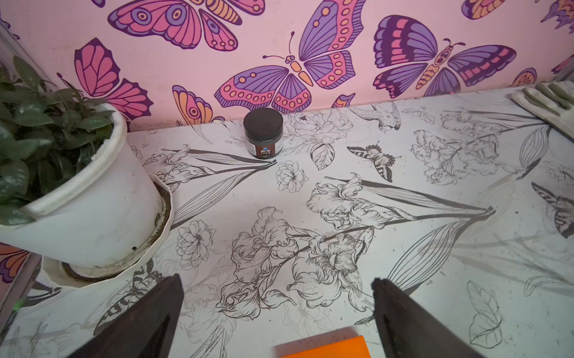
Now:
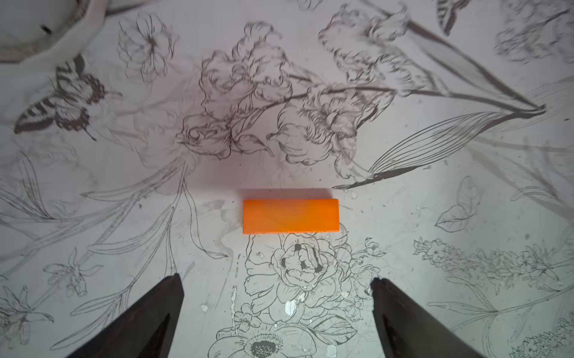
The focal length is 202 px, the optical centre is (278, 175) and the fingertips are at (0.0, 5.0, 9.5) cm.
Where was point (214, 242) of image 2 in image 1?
out of view
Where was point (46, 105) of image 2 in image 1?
[121, 304]
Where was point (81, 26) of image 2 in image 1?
[157, 241]
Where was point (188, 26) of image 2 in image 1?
[222, 222]
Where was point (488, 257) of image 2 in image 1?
out of view
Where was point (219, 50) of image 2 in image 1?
[243, 232]
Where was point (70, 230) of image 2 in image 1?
out of view
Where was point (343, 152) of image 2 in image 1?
[352, 286]
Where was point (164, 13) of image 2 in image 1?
[206, 218]
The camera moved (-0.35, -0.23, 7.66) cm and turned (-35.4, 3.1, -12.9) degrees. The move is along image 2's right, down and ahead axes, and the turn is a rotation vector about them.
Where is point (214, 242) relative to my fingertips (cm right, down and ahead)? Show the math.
Match in image 1: out of view, so can't triangulate
Depth ≈ 19.0 cm
Right of the camera ≈ -6.0 cm
Down from the camera ≈ 5.9 cm
Offset = (right, down, depth) − fingertips = (-6.0, 5.9, 19.0) − (0.0, 5.0, 9.5) = (-6.0, 0.9, 9.5) cm
Between the fingers? no
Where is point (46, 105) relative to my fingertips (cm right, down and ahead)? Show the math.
Match in image 1: (121, 304)
Lens distortion: small
Without the rotation = (121, 304) rotated by (35.4, -3.1, 12.9) degrees = (114, 133)
Disparity in x = 114 − 46 = 68 px
Pixels from centre = 114 − 278 = -164 px
Depth = (focal length × move right − pixels from centre × move ahead) ÷ disparity = (202 × (-0.35) − (-164) × 7.66) ÷ 68 = (-70.7 − (-1256.24)) ÷ 68 = 1185.54 ÷ 68 = 17.4 cm
Right of the camera ≈ -20.1 cm
Down from the camera ≈ -5.7 cm
Offset = (right, down, depth) − fingertips = (-20.1, -5.7, 17.4) − (0.0, 5.0, 9.5) = (-20.1, -10.7, 7.9) cm
Between the fingers? no
